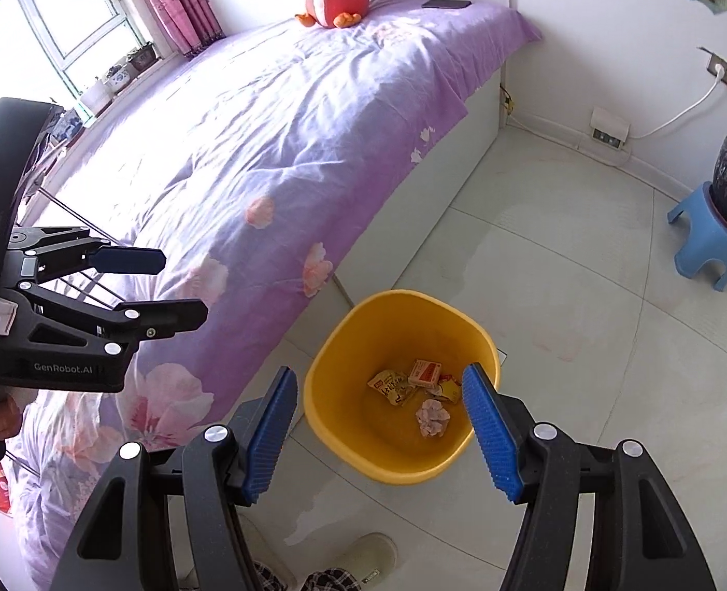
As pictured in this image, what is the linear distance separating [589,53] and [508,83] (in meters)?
0.35

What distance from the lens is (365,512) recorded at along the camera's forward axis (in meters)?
0.60

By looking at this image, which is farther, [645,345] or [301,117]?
[645,345]

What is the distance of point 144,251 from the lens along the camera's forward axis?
6.91 inches

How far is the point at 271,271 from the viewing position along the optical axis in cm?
39.4

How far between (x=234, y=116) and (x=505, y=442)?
0.78 m

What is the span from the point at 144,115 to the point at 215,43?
77.2cm

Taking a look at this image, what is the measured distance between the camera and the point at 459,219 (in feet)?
2.91

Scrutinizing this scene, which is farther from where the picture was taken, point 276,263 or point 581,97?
point 581,97

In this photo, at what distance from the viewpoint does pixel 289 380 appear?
11.2 cm

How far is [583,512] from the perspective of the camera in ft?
1.51

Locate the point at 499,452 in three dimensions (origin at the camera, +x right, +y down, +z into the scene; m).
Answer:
(0.039, 0.046, 0.078)

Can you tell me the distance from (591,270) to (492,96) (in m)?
0.62

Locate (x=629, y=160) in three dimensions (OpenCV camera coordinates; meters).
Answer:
(0.950, -0.483, 0.770)

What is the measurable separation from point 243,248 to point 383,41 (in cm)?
67.5

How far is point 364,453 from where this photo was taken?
0.35 metres

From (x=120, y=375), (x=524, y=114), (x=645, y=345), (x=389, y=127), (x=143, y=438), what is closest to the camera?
(x=120, y=375)

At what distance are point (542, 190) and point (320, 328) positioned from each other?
0.80m

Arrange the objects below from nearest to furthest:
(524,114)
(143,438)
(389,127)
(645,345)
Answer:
(143,438) < (389,127) < (645,345) < (524,114)

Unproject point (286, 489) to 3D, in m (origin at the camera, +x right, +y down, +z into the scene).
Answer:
(-0.195, 0.475, 0.662)

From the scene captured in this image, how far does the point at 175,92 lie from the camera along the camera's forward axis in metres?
1.10

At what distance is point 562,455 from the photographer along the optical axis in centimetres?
6.2

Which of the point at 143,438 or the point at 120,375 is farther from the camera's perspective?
the point at 143,438
